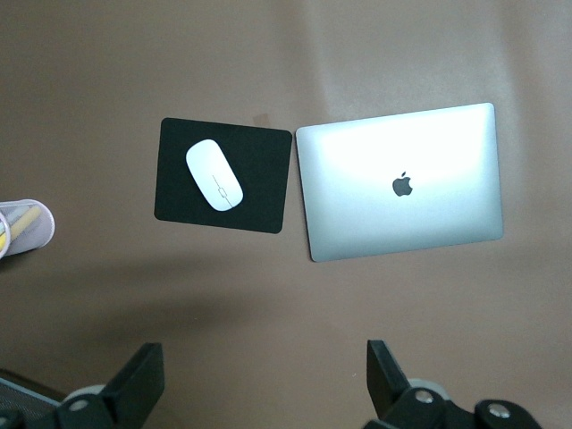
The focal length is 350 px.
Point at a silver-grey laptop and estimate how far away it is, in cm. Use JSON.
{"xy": [399, 182], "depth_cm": 53.2}
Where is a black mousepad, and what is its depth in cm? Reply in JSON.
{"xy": [256, 152], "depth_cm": 53.8}
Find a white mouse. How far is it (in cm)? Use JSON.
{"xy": [209, 167], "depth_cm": 51.9}
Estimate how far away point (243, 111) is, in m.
0.533
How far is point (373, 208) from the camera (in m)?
0.537
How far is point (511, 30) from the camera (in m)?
0.512
